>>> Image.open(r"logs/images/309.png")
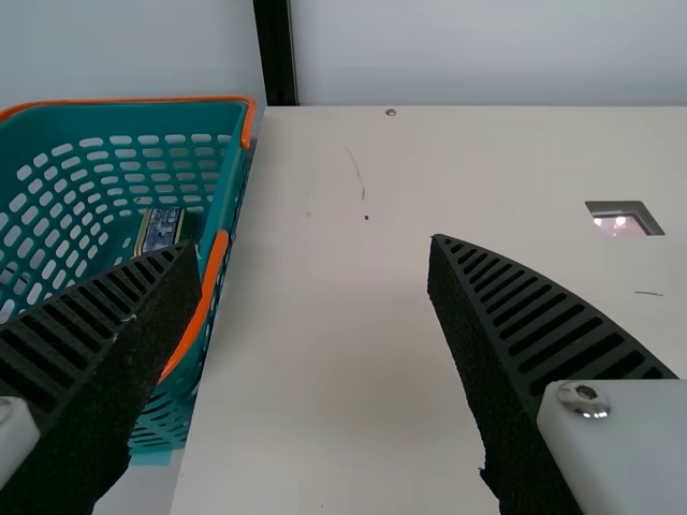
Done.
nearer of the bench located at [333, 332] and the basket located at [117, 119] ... The bench
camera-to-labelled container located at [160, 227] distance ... 535 mm
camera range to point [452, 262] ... 114 mm
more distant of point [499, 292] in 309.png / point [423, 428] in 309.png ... Point [423, 428] in 309.png
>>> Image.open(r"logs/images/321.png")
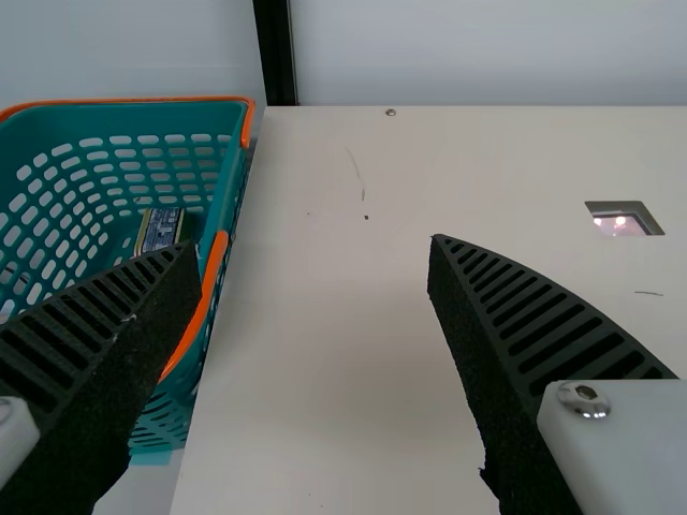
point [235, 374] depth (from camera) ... 312 mm
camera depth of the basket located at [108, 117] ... 498 mm
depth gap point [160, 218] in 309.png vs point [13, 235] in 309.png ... 107 mm
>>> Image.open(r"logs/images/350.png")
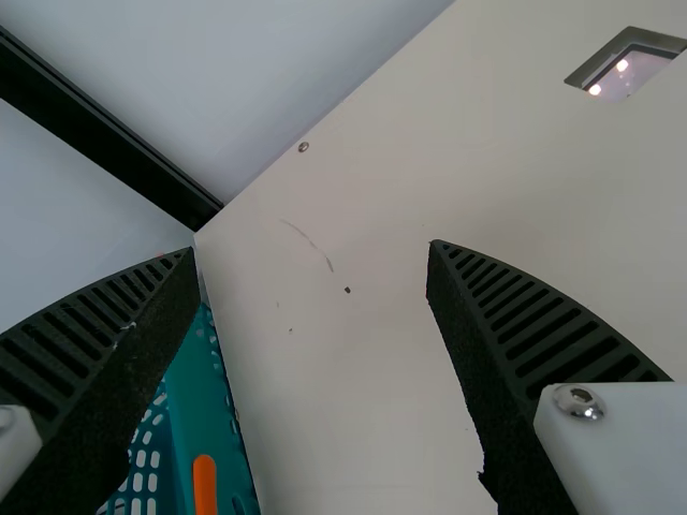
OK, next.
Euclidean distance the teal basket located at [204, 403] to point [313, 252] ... 149 mm
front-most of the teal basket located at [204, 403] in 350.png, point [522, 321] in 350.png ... Point [522, 321] in 350.png
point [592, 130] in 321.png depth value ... 523 mm
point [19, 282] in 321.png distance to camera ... 434 mm
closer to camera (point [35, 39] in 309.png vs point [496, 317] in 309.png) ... Point [496, 317] in 309.png
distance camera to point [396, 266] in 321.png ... 380 mm
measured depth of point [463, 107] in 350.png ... 363 mm
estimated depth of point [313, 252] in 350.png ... 369 mm
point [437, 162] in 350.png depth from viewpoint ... 348 mm
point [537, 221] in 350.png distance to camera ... 278 mm
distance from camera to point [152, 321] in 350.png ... 102 mm
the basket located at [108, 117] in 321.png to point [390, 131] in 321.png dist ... 340 mm
